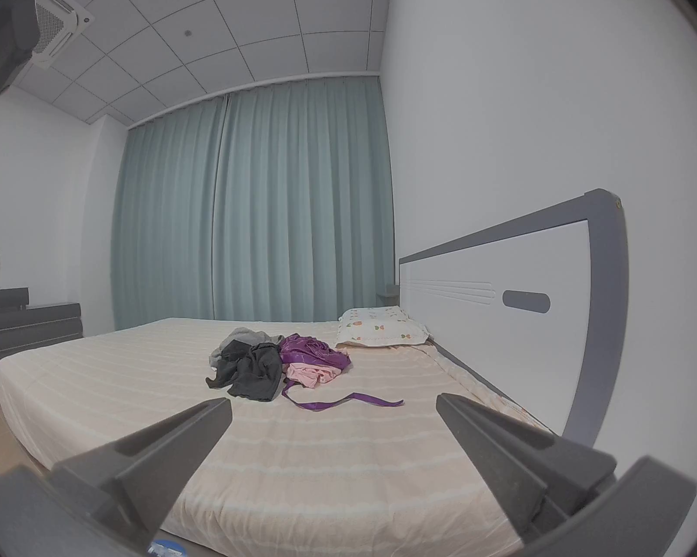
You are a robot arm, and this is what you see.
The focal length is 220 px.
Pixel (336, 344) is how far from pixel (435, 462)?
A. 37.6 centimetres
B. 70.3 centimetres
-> B
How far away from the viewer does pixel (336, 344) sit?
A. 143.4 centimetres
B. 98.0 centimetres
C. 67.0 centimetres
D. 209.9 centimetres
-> B
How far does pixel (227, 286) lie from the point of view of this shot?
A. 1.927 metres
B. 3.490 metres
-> A
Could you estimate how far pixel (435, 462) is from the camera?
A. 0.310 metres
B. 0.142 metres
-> A
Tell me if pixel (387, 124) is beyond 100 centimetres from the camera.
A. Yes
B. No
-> A
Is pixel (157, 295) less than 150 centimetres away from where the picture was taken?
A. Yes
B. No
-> B
